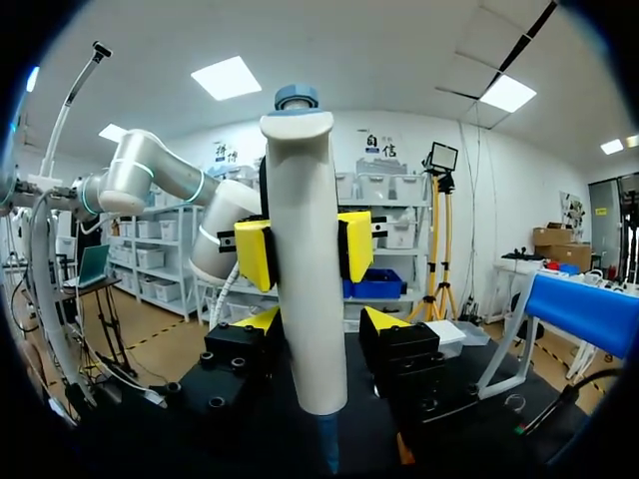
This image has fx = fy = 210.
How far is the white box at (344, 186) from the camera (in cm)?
183.1
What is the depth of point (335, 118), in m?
2.341
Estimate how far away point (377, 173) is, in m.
2.270
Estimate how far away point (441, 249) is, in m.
2.129
